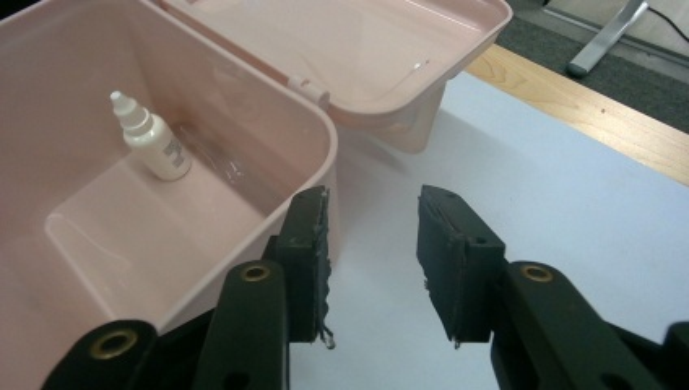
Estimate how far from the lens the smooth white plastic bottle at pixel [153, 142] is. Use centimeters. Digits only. 25.4
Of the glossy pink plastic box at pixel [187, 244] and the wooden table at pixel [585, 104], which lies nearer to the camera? glossy pink plastic box
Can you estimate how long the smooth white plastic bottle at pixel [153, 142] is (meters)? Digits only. 0.081
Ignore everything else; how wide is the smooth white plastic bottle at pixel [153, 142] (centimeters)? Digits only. 2.9
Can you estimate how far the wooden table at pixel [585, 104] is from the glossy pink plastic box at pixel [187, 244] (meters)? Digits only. 0.383
